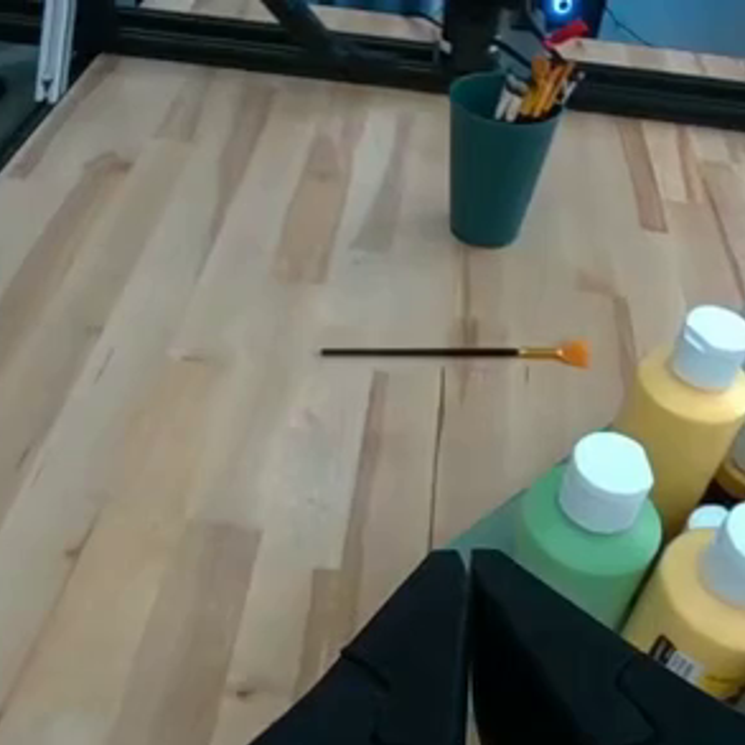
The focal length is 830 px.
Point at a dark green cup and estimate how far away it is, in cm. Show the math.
Position in the image: (497, 151)
Endpoints: (451, 160), (545, 160)
Size in the image = 545 − 451 = 94 px
Physical size ≈ 6.6 cm
Depth = focal length × physical size / size in the image = 830 × 6.6 / 94 = 58.3 cm
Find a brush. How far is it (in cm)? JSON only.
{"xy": [570, 352], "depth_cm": 55.8}
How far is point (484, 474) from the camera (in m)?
0.478
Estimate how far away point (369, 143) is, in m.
0.727
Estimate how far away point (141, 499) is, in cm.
44.4
